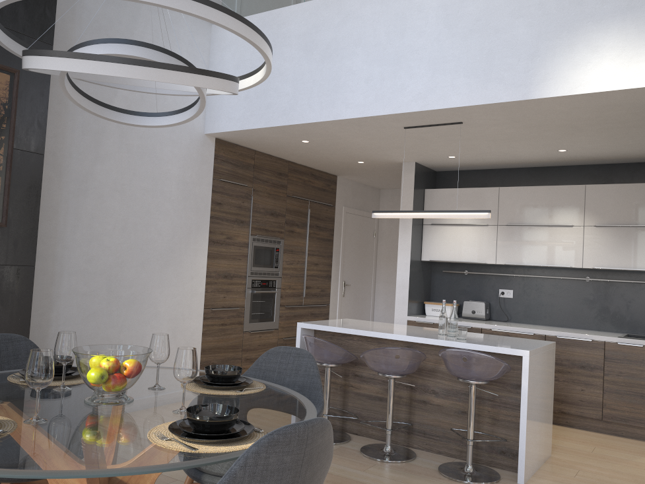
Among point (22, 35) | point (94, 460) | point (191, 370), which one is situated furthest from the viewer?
point (22, 35)

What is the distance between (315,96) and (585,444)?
3.59m

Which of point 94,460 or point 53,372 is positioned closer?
point 94,460

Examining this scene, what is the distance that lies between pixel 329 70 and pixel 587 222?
9.37 ft

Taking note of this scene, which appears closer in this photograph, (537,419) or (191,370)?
(191,370)

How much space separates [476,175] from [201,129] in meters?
3.06

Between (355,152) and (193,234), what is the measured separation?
6.03 feet

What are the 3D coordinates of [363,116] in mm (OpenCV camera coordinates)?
(320, -981, 4576)

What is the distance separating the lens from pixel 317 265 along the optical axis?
7178mm

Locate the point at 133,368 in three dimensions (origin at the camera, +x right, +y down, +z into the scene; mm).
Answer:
(-667, 448, 2066)

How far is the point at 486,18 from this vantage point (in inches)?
161

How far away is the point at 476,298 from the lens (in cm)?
642

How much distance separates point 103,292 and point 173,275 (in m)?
0.73

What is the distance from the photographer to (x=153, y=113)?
2.41m

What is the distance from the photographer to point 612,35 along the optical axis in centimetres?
363

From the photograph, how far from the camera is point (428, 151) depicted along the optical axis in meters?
5.72

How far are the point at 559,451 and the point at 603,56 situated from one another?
9.54 ft

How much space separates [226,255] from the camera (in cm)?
582

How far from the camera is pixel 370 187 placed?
8.26 metres

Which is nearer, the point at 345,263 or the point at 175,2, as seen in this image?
the point at 175,2

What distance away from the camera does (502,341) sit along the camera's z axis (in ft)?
14.0

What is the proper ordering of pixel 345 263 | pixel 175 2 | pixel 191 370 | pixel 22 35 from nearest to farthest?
pixel 175 2 → pixel 191 370 → pixel 22 35 → pixel 345 263

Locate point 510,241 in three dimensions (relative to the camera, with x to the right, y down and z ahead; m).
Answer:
(1.91, -0.01, 5.95)
